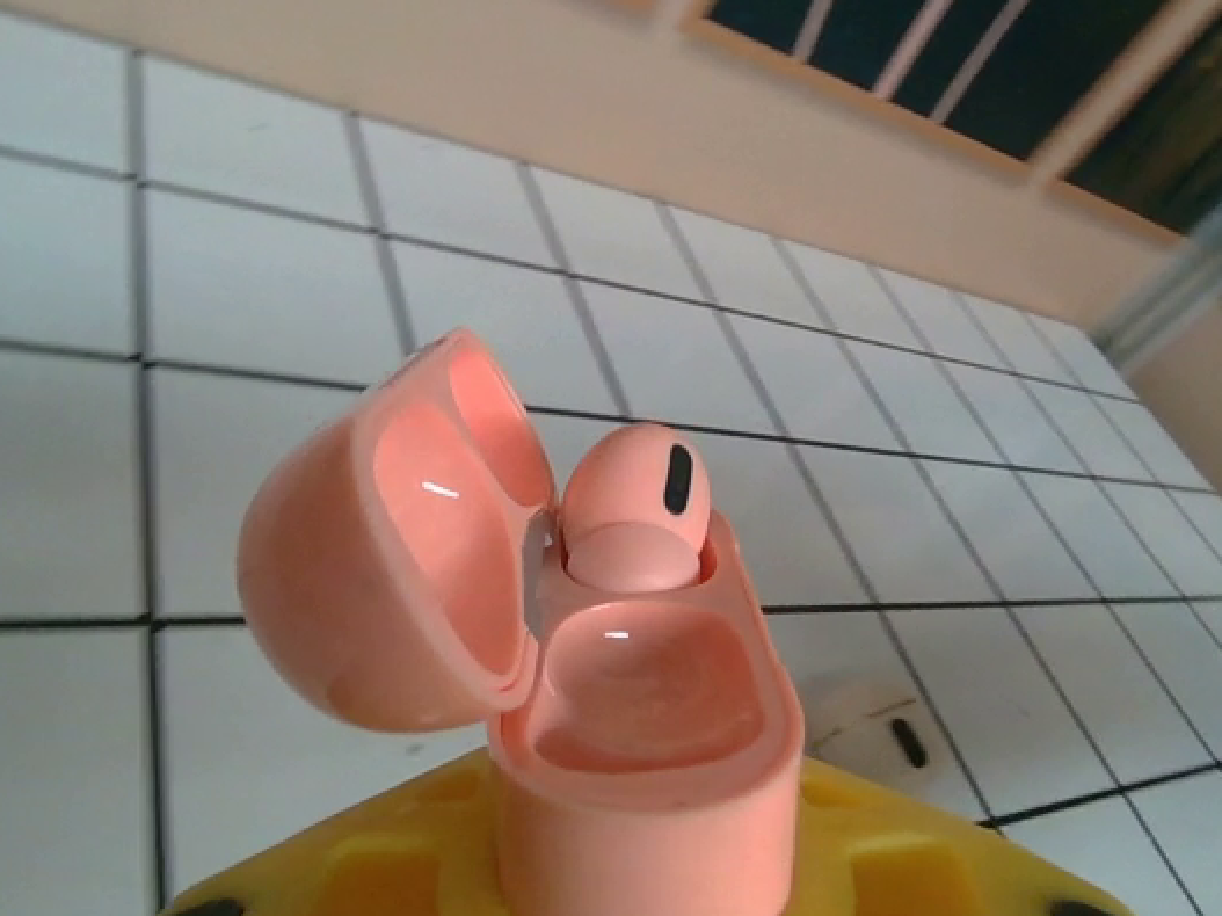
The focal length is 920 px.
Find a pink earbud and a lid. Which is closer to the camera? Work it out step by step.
Pink earbud: at (636, 504), depth ≈ 8.4 cm
Lid: at (395, 539), depth ≈ 5.1 cm
Comparison: 5.1 < 8.4
Closer to the camera: lid
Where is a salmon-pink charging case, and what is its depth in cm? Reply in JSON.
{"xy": [411, 592], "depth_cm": 5.1}
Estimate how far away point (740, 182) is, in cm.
59.2
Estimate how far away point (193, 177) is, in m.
0.379
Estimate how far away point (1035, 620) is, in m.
0.479
